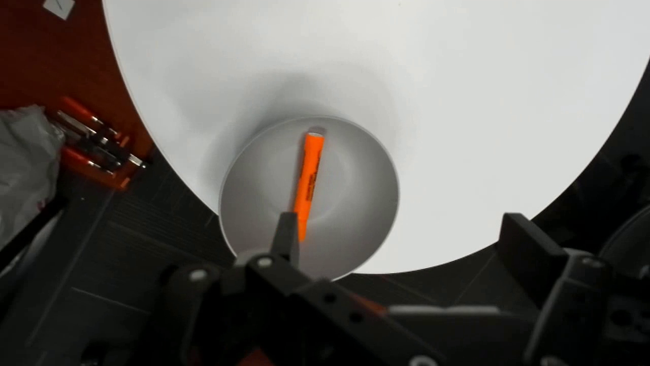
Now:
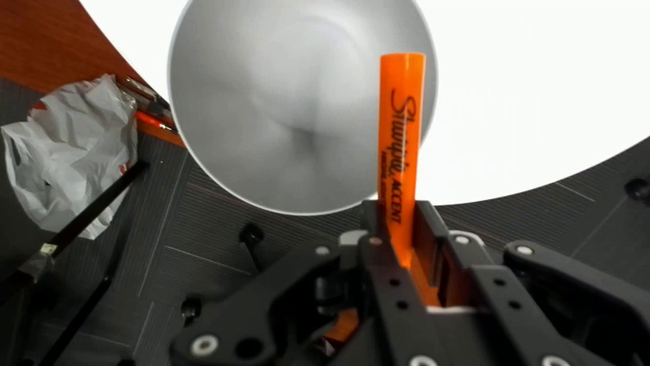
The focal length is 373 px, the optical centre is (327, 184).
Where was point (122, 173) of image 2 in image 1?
[39, 209]
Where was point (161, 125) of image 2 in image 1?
[90, 162]
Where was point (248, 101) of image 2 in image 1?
[258, 192]
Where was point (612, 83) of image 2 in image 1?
[497, 194]
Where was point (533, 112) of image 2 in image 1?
[450, 209]
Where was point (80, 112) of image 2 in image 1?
[6, 144]
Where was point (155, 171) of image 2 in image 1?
[73, 208]
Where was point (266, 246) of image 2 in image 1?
hidden
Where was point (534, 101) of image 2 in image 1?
[451, 202]
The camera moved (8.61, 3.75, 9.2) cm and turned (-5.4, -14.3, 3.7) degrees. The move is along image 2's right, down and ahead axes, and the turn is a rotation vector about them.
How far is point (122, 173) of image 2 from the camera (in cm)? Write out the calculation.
In image 1: (39, 209)
Lens distortion: small
With the camera's turn undone = (39, 209) rotated by (5.4, 14.3, -3.7) degrees = (167, 186)
Parallax in x = 167 - 122 = 45 px
Pixels from centre = 167 - 327 = -160 px
Depth = (focal length · move right - pixels from centre · move ahead) / parallax = (373 · 8.61 - (-160) · 9.2) / 45 = (3211.53 - (-1472)) / 45 = 4683.53 / 45 = 104.1 cm
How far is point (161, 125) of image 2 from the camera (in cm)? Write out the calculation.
In image 1: (90, 162)
Lens distortion: small
With the camera's turn undone = (90, 162) rotated by (5.4, 14.3, -3.7) degrees = (202, 142)
Parallax in x = 202 - 161 = 41 px
Pixels from centre = 202 - 327 = -125 px
Depth = (focal length · move right - pixels from centre · move ahead) / parallax = (373 · 8.61 - (-125) · 9.2) / 41 = (3211.53 - (-1150)) / 41 = 4361.53 / 41 = 106.4 cm
